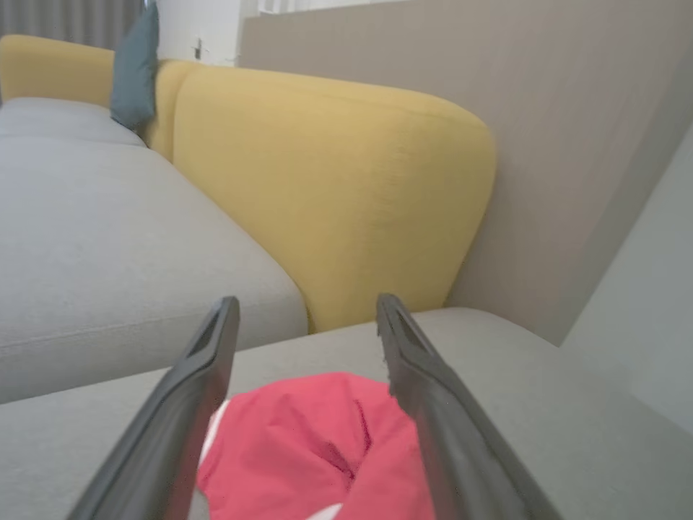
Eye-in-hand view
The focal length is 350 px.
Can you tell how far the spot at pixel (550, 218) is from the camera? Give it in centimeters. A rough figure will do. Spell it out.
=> sixty-seven centimetres
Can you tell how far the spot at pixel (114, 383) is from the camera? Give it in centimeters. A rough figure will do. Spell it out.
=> thirty centimetres
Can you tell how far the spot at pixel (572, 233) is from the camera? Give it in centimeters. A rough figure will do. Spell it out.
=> sixty-four centimetres
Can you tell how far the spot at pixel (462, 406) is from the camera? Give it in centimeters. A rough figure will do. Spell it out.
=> seven centimetres
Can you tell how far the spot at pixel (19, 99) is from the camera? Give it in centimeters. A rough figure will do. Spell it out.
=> one hundred sixty-three centimetres
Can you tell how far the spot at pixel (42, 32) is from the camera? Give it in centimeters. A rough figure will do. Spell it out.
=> two hundred thirty-five centimetres
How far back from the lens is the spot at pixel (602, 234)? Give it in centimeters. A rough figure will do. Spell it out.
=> sixty-five centimetres
